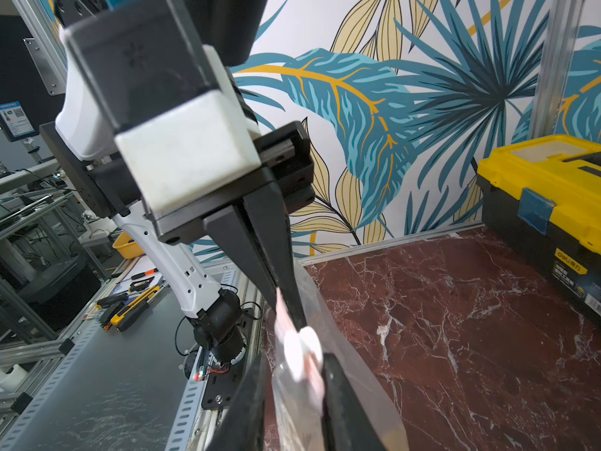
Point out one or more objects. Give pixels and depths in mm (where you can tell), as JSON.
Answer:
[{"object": "white slider", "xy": [303, 346]}, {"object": "yellow toolbox", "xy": [570, 186], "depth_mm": 412}]

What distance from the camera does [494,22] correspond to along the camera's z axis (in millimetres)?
519

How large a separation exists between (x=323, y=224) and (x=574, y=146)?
53.7 cm

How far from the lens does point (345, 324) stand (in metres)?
0.520

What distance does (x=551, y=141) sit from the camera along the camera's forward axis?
0.536 m

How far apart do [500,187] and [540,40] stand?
0.982 feet

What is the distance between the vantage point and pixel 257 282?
0.136m

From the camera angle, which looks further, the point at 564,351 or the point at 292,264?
the point at 564,351

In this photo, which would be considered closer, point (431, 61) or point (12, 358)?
point (431, 61)

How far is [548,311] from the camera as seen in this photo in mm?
448

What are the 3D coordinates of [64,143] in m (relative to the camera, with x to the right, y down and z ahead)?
(-0.299, -0.097, 0.308)

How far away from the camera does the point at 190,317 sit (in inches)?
16.74

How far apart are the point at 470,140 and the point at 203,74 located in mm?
741

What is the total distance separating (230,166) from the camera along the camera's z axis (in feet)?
0.233

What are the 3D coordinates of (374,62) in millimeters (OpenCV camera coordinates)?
(158, -326, 544)

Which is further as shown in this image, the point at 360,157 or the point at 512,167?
the point at 360,157

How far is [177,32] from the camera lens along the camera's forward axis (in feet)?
0.199

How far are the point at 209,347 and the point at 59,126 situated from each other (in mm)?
374
